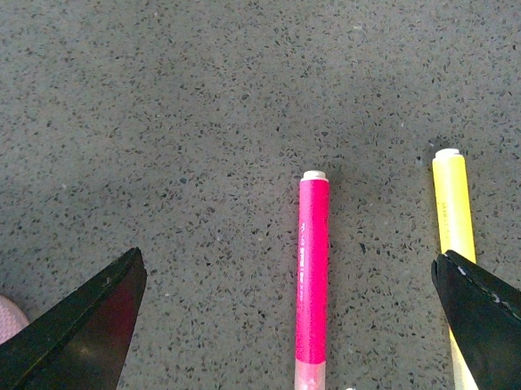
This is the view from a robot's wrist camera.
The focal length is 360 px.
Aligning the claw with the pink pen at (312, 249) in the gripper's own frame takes 21 mm to the right and 49 mm down.
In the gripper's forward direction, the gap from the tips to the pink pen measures 61 mm.
